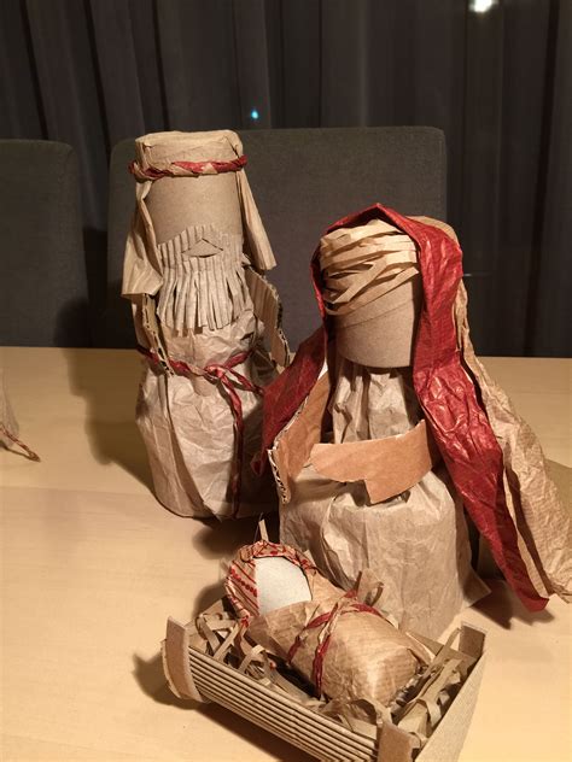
**I want to know how far the gray upholstered chair at pixel [302, 199] is from the red twine belt at pixel [233, 400].**
~0.44m

**I want to know how far the point at [455, 81] is from the tan paper sash at pixel [379, 462].**
~0.77m

**I want to know how far the point at [445, 52] is from the point at [251, 299].**
~0.59m

